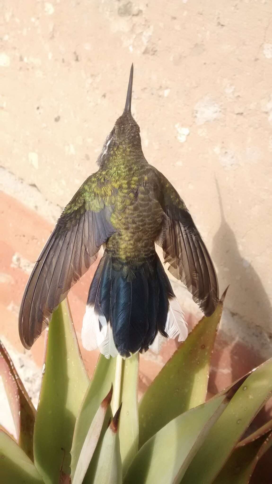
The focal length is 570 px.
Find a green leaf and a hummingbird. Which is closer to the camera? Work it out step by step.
Green leaf: pixel (179, 379), depth: about 26.7 cm
Hummingbird: pixel (127, 255), depth: about 22.6 cm
Depths: 22.6 < 26.7
Answer: hummingbird
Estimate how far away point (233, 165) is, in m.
0.279
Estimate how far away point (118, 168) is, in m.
0.245
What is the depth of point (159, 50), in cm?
28.8
